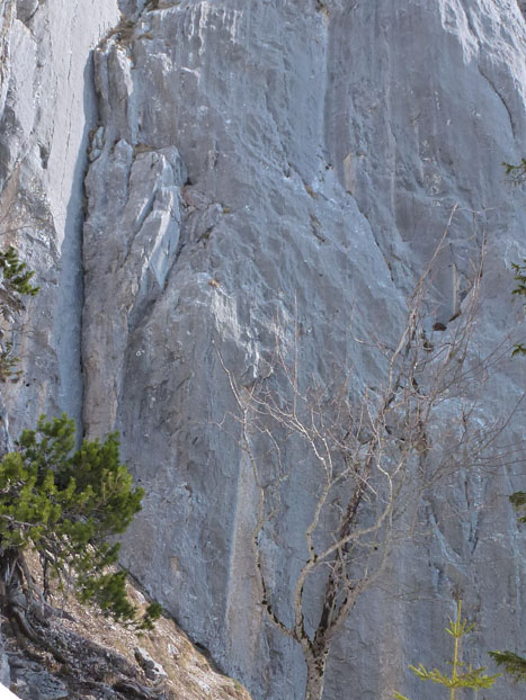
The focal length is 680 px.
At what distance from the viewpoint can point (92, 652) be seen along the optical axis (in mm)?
9882

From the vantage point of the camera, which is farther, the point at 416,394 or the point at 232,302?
the point at 232,302

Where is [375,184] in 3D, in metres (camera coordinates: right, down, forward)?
(3.20, -4.67, 19.99)

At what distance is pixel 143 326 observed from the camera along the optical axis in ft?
54.7

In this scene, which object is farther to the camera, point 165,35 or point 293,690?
point 165,35

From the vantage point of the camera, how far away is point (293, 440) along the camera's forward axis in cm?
1551

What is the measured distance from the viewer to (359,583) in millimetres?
8267

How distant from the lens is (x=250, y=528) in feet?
48.2

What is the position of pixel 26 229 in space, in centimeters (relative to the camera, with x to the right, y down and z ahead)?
(-572, -288, 1669)

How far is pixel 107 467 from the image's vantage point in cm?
947

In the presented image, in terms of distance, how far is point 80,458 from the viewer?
30.8ft

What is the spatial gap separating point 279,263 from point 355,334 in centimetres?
268

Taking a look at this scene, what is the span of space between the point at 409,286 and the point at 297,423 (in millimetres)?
10412

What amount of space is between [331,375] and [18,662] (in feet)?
32.0

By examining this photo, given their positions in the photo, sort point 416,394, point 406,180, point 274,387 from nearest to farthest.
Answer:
point 416,394
point 274,387
point 406,180

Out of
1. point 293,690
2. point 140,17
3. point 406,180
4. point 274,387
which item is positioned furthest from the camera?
point 140,17

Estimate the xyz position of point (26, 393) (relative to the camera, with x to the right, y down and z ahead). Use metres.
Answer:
(-5.41, 1.01, 15.42)

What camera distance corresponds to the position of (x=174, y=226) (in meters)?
18.2

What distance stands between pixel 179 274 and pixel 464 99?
10.0 m

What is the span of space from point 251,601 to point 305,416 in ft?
13.8

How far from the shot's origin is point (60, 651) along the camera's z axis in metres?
9.43

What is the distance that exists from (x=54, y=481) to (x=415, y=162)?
14.9m
